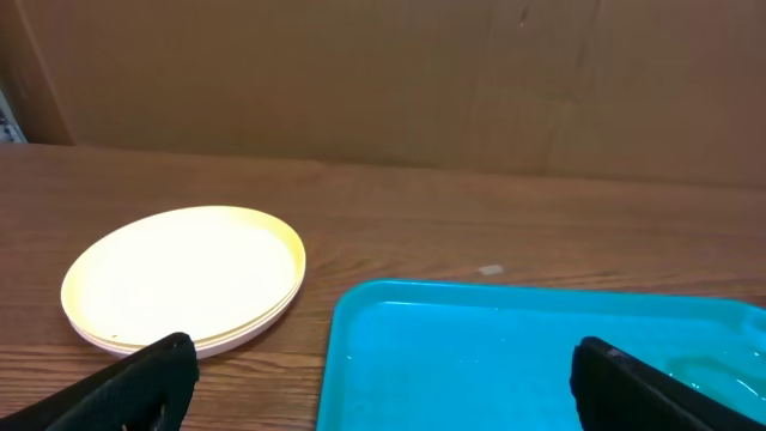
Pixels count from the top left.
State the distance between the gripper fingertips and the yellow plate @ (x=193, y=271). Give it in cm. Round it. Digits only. 30
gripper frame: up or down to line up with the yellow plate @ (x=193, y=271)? down
